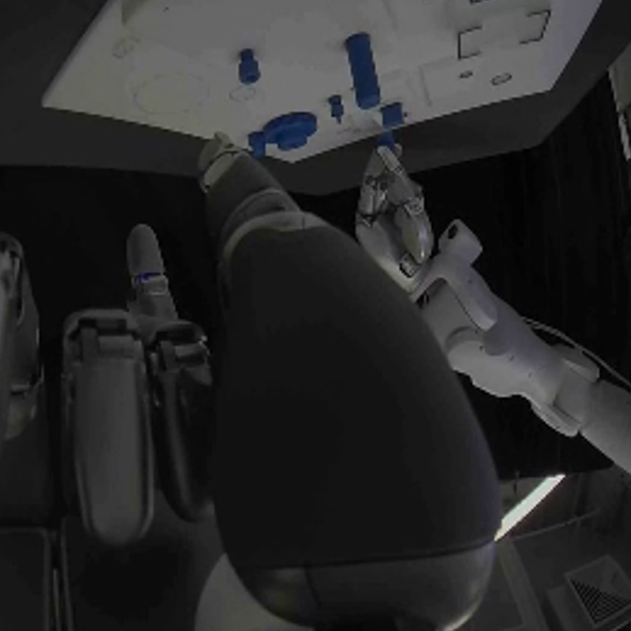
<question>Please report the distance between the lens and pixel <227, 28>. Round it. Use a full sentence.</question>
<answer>The range from the camera to pixel <227, 28> is 14 centimetres.</answer>
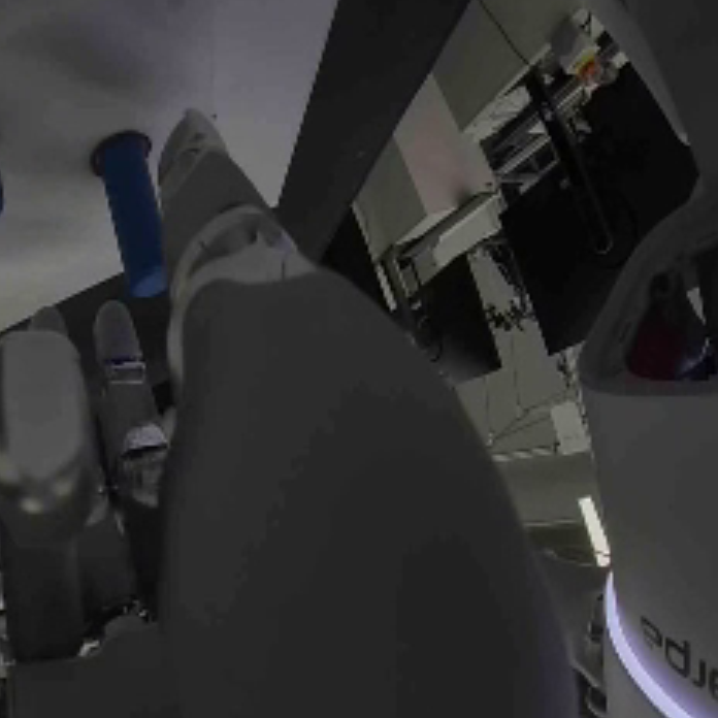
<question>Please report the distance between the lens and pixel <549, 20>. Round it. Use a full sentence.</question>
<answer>The range from the camera to pixel <549, 20> is 75 centimetres.</answer>
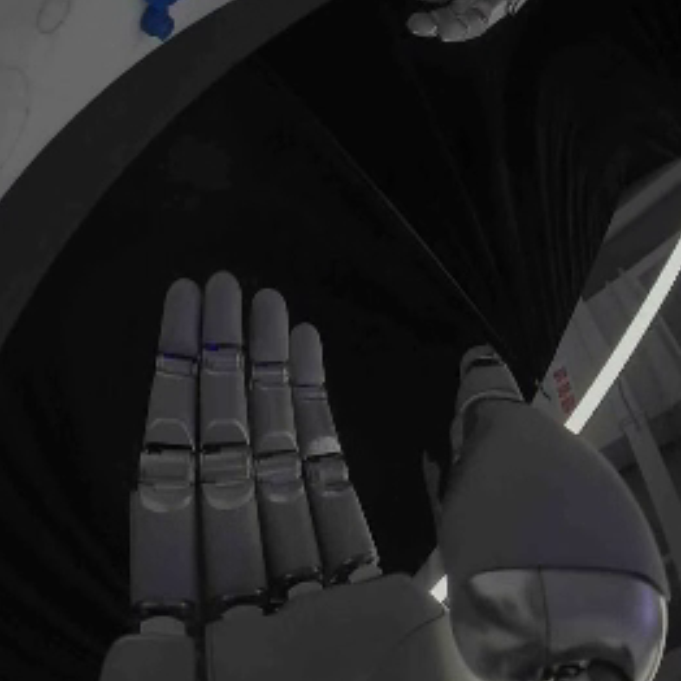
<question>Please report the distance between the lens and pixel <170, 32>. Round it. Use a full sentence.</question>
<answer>The range from the camera to pixel <170, 32> is 21 centimetres.</answer>
